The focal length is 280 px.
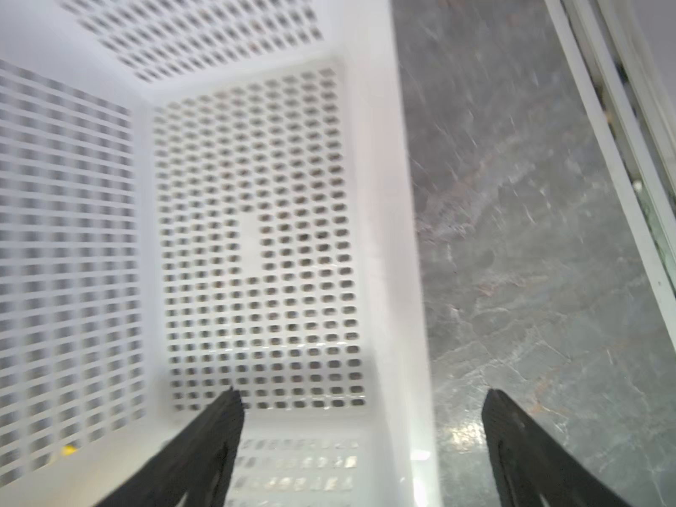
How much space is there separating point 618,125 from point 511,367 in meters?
0.178

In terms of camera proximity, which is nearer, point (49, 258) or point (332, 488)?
point (332, 488)

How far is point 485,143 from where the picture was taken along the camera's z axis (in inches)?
7.84

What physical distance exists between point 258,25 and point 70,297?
230mm

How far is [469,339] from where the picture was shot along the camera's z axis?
20.1 centimetres

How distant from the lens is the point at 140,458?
24.1 cm

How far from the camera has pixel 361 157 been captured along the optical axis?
218mm

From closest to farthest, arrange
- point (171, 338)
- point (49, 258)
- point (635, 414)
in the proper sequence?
1. point (635, 414)
2. point (49, 258)
3. point (171, 338)

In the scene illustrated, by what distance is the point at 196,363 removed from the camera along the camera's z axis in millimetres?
249

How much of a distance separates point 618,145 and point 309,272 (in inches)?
9.46

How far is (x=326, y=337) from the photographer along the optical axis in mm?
223

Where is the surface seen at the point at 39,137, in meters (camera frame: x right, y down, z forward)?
(-0.207, -0.076, 0.215)

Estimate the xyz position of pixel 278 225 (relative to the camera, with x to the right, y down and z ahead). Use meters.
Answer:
(-0.046, -0.021, 0.230)

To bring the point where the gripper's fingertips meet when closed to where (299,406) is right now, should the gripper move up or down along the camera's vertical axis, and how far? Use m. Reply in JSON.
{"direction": "down", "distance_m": 0.066}

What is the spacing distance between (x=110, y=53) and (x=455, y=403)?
36.0 centimetres

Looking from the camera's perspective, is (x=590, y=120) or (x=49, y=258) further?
(x=49, y=258)

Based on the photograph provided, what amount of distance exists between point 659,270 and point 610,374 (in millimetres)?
73

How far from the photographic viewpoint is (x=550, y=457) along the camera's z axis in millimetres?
61

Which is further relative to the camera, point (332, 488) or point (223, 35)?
point (223, 35)

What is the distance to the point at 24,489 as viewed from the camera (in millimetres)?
195

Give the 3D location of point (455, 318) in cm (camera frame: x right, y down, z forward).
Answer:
(8.6, 4.4, 20.3)

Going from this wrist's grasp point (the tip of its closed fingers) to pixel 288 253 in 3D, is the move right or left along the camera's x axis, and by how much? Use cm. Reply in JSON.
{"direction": "left", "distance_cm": 4.5}

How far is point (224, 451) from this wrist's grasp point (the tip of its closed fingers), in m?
0.044

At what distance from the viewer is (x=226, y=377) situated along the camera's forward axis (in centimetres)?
24.3

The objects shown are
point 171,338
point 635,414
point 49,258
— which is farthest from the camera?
point 171,338

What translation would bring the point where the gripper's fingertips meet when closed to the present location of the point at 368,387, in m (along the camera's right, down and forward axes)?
(0.017, 0.047, 0.121)

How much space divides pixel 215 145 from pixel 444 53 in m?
0.194
